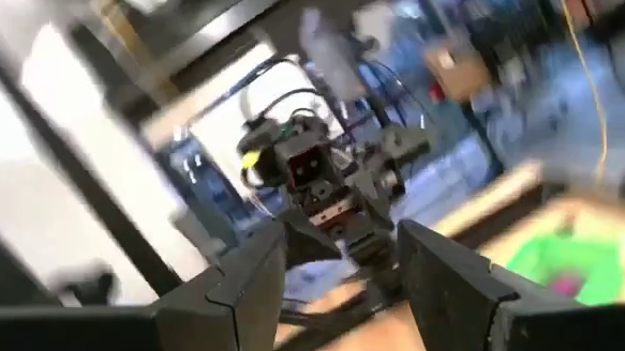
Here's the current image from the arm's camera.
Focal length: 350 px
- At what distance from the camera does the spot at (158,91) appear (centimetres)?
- 341 cm.
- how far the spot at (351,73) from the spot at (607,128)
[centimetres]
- About 237 cm.
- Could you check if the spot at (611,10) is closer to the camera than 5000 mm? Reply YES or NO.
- YES
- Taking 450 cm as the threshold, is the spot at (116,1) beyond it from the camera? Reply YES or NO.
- NO
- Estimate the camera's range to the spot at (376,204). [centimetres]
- Its depth is about 34 cm.
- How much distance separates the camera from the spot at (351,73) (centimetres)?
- It's 107 cm away.
